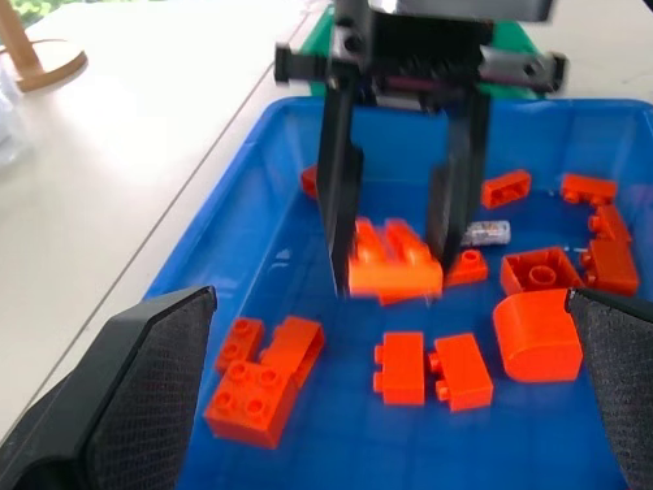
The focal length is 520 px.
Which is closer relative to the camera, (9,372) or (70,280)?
(9,372)

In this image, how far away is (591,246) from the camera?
0.258m

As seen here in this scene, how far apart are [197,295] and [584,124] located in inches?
10.80

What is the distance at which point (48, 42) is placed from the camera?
2.095 ft

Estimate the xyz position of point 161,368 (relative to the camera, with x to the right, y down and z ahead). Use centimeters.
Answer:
(-2.4, 1.8, 7.4)

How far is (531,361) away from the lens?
21.1cm

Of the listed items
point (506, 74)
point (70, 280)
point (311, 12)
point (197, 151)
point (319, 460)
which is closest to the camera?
point (506, 74)

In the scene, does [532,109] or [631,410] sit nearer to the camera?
[631,410]

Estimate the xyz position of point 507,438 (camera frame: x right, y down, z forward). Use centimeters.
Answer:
(7.5, 8.1, 20.5)

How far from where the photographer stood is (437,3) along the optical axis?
11.9 cm

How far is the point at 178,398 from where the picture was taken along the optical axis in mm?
80

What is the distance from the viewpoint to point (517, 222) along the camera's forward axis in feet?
0.972

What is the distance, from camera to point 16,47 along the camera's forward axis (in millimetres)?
575

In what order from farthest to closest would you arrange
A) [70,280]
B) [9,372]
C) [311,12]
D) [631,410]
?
[311,12]
[70,280]
[9,372]
[631,410]

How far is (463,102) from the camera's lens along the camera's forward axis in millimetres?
186

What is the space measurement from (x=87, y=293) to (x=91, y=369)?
0.899 feet

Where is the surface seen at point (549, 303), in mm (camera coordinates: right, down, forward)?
(97, 26, 216)

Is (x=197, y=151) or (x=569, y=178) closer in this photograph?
(x=569, y=178)

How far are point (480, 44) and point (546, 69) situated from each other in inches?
1.29

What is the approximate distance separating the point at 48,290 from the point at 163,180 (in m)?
0.119

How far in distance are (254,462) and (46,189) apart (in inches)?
12.46

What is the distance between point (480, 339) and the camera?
240 millimetres

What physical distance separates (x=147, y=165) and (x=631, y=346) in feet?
1.316
